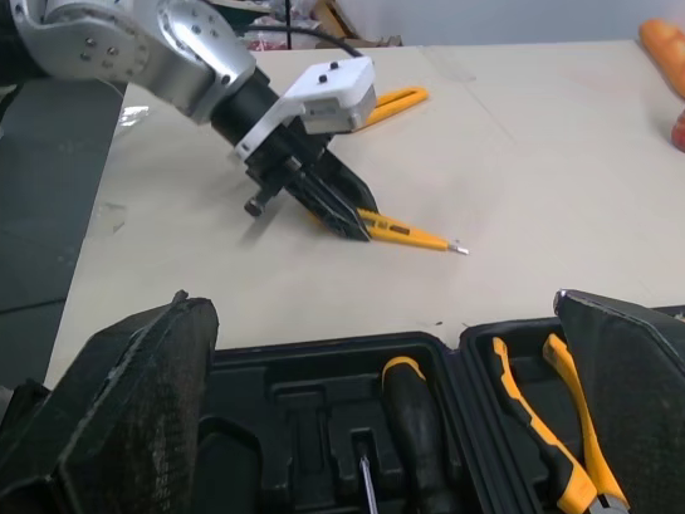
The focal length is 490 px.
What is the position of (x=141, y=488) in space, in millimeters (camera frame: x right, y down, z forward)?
(-25, 29, 63)

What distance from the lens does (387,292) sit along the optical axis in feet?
1.079

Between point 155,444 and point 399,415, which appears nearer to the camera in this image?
point 155,444

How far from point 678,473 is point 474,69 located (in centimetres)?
61.9

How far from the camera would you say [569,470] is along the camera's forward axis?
216mm

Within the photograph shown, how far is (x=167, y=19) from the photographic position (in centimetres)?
29.5

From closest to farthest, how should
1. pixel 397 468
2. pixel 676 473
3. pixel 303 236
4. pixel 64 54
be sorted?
1. pixel 676 473
2. pixel 397 468
3. pixel 64 54
4. pixel 303 236

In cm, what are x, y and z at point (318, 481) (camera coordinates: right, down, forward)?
(-1.1, 10.3, 22.5)

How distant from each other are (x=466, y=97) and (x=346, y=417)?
42.5cm

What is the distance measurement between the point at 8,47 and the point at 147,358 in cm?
30.4

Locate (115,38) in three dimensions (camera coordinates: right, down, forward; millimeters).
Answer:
(-129, -124, 282)

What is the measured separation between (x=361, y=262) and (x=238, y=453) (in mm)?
158

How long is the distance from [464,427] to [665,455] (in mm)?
176

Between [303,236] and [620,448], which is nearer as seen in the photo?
[620,448]

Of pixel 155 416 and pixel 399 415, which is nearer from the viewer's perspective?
pixel 155 416

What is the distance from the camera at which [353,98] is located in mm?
302

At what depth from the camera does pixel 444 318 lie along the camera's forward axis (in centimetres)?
31.4

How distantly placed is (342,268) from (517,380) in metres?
0.138

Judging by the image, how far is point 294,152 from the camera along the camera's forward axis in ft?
1.088

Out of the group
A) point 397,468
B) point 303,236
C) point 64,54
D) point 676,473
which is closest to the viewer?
point 676,473

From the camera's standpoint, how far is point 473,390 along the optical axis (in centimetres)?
24.8

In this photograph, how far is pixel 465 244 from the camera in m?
0.367

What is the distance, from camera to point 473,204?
405 millimetres
